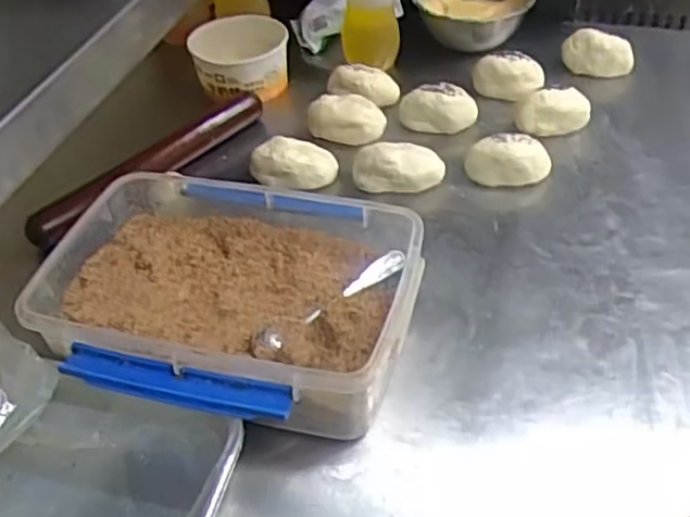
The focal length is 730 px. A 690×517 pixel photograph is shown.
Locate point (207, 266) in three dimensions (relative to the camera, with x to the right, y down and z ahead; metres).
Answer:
(-0.129, 0.008, 0.683)

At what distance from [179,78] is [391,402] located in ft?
2.452

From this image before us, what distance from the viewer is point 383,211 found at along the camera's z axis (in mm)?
648

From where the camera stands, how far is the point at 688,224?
29.68 inches

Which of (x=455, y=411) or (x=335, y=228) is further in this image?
(x=335, y=228)

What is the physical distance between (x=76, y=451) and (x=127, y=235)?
0.721 ft

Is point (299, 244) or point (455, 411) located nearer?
point (455, 411)

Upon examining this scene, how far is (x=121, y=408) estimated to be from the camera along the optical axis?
0.610 meters

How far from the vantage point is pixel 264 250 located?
2.252ft

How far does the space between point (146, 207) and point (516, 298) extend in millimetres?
375

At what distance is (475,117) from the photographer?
89.2 centimetres

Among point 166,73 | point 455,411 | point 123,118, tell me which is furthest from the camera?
point 123,118

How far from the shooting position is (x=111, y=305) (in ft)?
2.092

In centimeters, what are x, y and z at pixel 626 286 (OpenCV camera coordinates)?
(26.5, 2.6, 68.7)

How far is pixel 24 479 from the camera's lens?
0.577 m

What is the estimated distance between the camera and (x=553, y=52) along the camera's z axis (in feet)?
3.398

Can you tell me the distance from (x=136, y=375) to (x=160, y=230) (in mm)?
197

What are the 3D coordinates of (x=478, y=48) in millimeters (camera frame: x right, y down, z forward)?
(189, -298, 1033)

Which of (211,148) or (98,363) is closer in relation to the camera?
(98,363)

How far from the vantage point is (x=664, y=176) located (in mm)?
803

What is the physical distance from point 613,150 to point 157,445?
1.958 feet

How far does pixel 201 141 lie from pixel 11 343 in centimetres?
38.7

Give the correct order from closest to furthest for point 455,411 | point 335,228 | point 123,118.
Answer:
1. point 455,411
2. point 335,228
3. point 123,118
